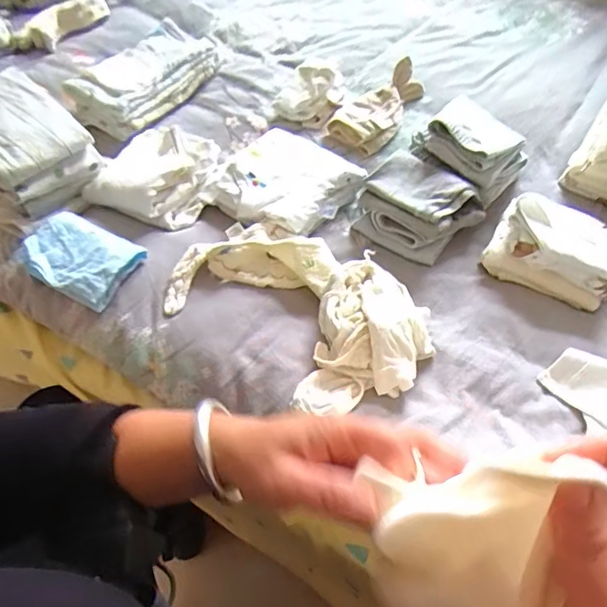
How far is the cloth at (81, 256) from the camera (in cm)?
55.4
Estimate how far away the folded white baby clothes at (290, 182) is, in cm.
62.9
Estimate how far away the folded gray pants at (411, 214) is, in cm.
62.7
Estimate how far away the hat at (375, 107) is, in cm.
72.7
